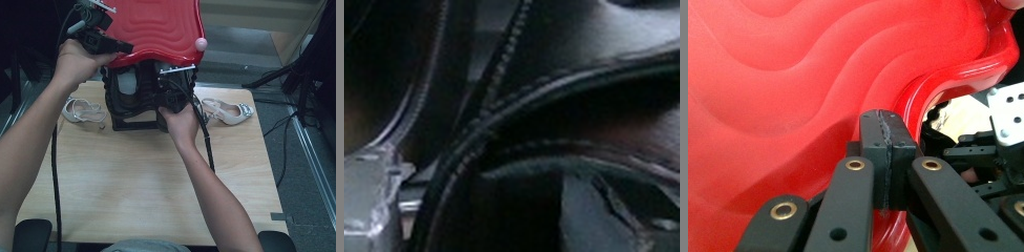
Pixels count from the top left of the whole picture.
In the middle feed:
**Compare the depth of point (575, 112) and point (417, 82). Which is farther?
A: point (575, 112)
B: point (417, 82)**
B

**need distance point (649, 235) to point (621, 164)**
1.1 cm

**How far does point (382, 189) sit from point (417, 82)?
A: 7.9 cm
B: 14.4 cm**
A

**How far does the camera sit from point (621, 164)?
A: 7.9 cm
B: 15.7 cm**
A

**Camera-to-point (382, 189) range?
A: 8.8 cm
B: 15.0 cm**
A

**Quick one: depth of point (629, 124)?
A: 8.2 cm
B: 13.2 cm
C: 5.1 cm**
A

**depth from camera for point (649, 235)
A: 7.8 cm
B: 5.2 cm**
A

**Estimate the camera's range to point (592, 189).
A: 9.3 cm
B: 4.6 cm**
A

